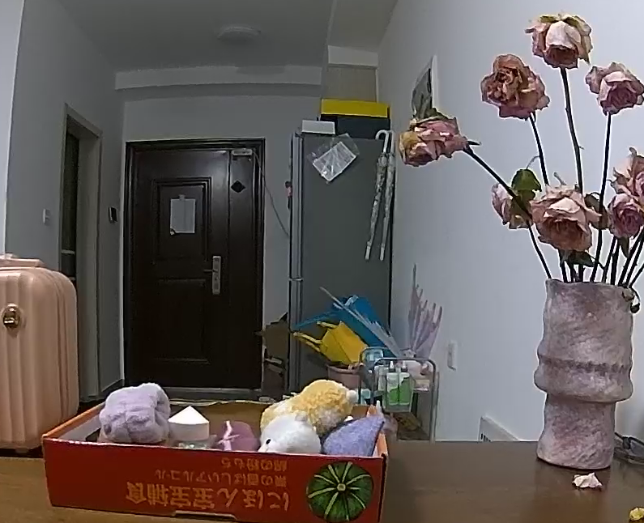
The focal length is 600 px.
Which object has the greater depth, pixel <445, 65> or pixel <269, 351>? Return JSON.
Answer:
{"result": "pixel <269, 351>"}
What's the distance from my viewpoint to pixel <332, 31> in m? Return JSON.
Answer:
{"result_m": 3.82}
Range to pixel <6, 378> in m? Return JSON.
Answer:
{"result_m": 0.67}
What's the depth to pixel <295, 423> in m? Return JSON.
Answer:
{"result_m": 0.56}
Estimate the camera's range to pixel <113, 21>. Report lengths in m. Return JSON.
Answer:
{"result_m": 3.73}
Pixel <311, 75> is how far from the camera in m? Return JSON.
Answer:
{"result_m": 4.85}
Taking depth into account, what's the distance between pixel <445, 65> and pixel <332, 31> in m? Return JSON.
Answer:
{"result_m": 1.78}
